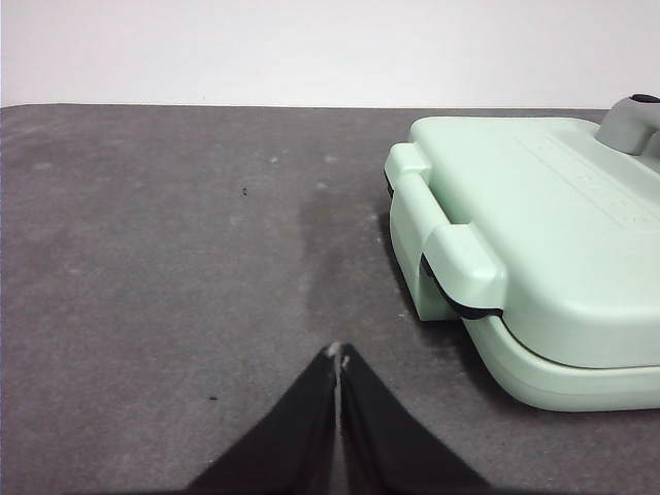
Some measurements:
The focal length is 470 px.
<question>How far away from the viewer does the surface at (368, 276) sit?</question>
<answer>34.4 centimeters from the camera.</answer>
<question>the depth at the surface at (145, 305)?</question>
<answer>Approximately 30.6 centimeters.</answer>
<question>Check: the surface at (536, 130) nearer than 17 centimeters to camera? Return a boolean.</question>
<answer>False</answer>
